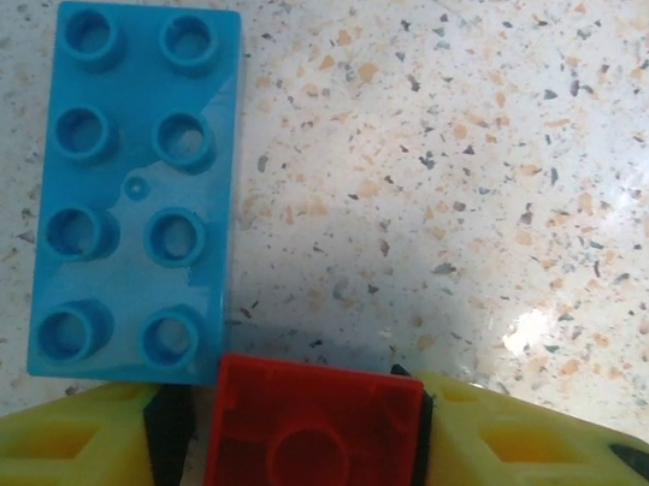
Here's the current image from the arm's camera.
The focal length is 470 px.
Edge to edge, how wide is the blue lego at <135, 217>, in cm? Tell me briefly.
For the blue lego at <135, 217>, the width is 3.1 cm.

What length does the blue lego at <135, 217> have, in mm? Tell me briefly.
Measured end to end, the blue lego at <135, 217> is approximately 62 mm.

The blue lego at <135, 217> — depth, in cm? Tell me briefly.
The blue lego at <135, 217> lies at roughly 7.8 cm from the camera.

